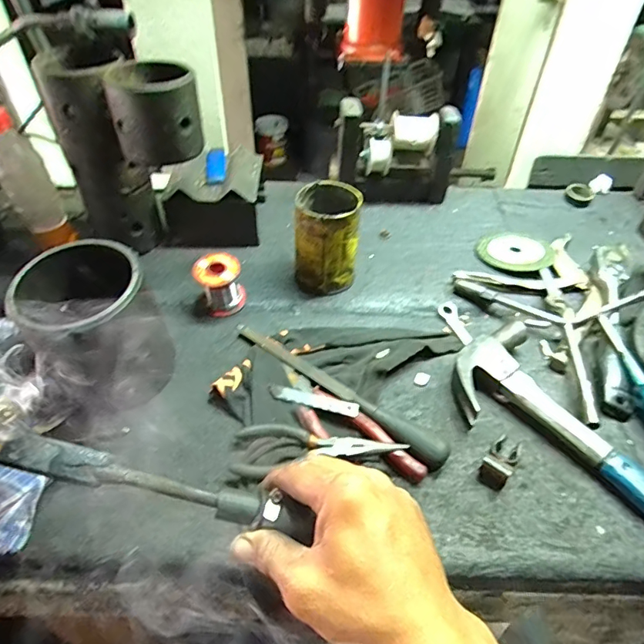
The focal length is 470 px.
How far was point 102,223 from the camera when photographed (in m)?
0.589

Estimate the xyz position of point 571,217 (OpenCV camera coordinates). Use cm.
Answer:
(38.6, -16.2, 72.5)

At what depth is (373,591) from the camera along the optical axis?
0.240 metres

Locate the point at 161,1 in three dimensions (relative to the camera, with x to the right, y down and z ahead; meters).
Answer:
(-0.239, -0.477, 0.686)

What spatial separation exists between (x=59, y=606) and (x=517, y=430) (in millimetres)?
434

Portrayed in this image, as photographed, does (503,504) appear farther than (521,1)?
No

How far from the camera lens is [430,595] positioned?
0.245 m

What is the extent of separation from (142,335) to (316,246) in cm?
21.2

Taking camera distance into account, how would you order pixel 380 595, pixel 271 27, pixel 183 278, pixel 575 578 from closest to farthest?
pixel 380 595, pixel 575 578, pixel 183 278, pixel 271 27

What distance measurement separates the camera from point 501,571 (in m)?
0.367

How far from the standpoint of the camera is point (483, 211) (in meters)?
0.718

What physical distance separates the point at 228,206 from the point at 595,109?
651 millimetres

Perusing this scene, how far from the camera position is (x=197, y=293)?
578 mm

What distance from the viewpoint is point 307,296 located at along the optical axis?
0.575 meters

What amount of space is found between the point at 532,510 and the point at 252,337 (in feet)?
1.044

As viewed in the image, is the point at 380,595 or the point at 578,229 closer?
the point at 380,595

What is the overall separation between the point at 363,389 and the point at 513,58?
91.2cm

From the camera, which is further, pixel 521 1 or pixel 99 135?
pixel 521 1

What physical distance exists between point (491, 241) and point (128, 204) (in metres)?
0.483

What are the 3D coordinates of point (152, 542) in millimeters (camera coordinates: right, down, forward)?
(-137, 179, 383)

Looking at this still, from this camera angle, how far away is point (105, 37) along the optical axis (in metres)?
0.521

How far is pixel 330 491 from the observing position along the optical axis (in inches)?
10.50

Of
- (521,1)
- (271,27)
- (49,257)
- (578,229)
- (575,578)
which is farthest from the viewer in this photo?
(271,27)
